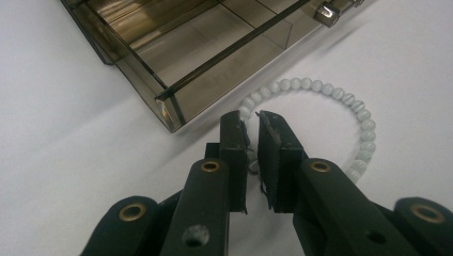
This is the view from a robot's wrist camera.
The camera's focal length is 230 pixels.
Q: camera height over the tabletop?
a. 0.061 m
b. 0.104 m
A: b
